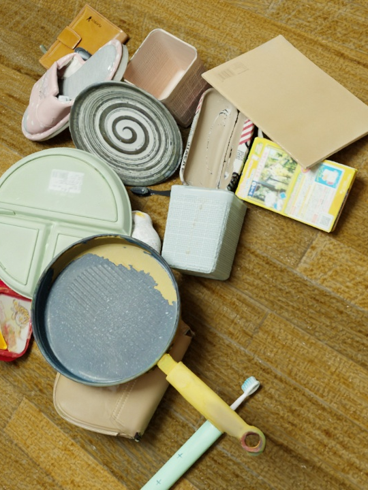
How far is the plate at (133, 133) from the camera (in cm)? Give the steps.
Opposite edges: (70, 133), (181, 134)
Physical size parallel to the image plane: about 16.4 cm
Size in pixels = sqrt((181 - 70)^2 + (134 - 133)^2) = 111 px
Focal length: about 630 px
Distance from the camera = focal length * physical size / size in pixels = 630 * 16.4 / 111 = 93.1 cm
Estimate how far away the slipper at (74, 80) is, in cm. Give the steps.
Opposite edges: (21, 131), (121, 42)
Physical size parallel to the image plane: about 20.8 cm
Size in pixels = sqrt((121 - 21)^2 + (131 - 42)^2) = 134 px
Distance from the camera = focal length * physical size / size in pixels = 630 * 20.8 / 134 = 97.8 cm
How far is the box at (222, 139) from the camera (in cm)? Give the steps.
Opposite edges: (214, 88), (182, 183)
Physical size parallel to the image plane: about 14.3 cm
Size in pixels = sqrt((214 - 182)^2 + (183 - 88)^2) = 100 px
Distance from the camera = focal length * physical size / size in pixels = 630 * 14.3 / 100 = 90.1 cm
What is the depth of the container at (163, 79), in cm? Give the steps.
Opposite edges: (138, 47), (199, 98)
Physical size parallel to the image plane: about 11.8 cm
Size in pixels = sqrt((199 - 138)^2 + (98 - 47)^2) = 80 px
Distance from the camera = focal length * physical size / size in pixels = 630 * 11.8 / 80 = 92.9 cm
